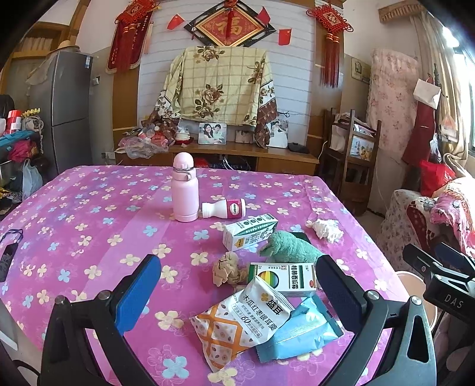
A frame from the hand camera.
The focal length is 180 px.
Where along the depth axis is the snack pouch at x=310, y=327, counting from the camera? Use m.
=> From the lens, the snack pouch at x=310, y=327 is about 0.19m away.
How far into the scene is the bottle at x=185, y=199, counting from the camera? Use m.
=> The range from the camera to the bottle at x=185, y=199 is 0.41m.
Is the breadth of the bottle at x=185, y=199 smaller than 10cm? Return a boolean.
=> True
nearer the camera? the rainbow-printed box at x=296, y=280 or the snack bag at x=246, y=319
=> Looking at the rainbow-printed box at x=296, y=280 and the snack bag at x=246, y=319, the camera sits closer to the snack bag.
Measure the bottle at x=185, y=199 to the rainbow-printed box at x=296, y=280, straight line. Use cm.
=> The estimated distance from the rainbow-printed box at x=296, y=280 to the bottle at x=185, y=199 is 29cm.
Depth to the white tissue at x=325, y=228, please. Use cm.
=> The z-distance from the camera to the white tissue at x=325, y=228 is 41cm.
